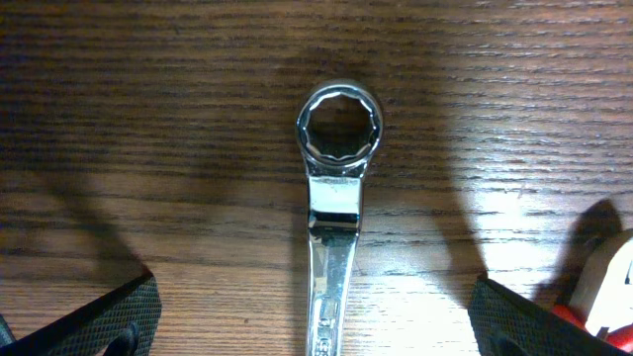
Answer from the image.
the point at 328,185 depth value (meters) ... 0.074
farthest of the point at 520,85 and the point at 450,274 ... point at 450,274
Euclidean the point at 568,140–the point at 450,274 (meters) ... 0.047
